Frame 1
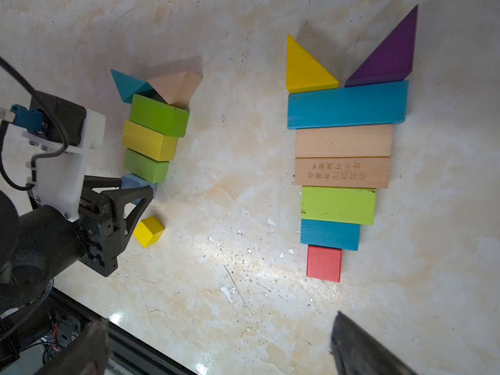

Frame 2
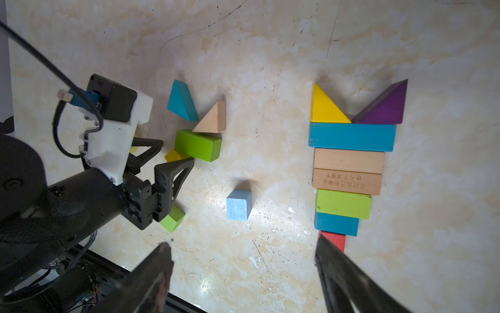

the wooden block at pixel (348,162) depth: 8.4 inches
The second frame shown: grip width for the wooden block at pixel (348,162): 1.0 inches
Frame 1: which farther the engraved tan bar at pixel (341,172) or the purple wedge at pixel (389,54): the engraved tan bar
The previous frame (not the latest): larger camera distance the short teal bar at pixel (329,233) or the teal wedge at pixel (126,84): the teal wedge
